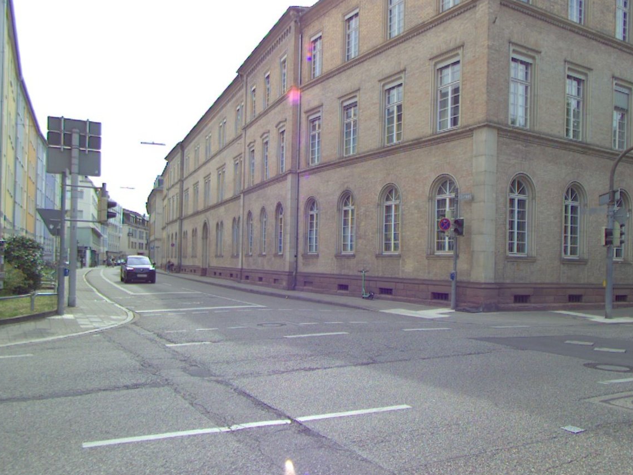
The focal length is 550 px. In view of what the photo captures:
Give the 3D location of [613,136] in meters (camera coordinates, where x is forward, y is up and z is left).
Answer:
(22.90, 3.94, -12.07)

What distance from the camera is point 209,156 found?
157 ft

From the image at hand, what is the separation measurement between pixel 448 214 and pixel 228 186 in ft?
80.2

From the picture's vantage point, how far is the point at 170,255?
2546 inches

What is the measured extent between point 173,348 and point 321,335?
295cm

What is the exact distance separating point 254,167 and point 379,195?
13421mm

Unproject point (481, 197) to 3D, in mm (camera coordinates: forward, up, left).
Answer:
(18197, 1260, -5388)

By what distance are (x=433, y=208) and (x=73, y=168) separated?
12312 millimetres

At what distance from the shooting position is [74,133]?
16132 mm

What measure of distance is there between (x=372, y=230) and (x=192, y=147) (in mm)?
36980

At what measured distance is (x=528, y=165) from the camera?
19636mm

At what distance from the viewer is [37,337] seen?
33.0 feet

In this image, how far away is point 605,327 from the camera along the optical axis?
13.5 m

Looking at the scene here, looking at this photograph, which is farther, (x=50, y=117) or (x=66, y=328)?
(x=50, y=117)

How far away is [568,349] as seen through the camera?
9.53 m

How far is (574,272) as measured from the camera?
20987mm

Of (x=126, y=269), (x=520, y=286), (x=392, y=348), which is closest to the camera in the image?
(x=392, y=348)

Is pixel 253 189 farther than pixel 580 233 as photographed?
Yes

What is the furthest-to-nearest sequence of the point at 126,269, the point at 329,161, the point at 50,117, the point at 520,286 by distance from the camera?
the point at 126,269
the point at 329,161
the point at 520,286
the point at 50,117

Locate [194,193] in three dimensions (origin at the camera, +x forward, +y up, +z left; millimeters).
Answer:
(54416, 4154, 12168)

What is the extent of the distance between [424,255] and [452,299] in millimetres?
2170

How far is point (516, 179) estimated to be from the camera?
1975cm

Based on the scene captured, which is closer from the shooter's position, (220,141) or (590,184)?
(590,184)
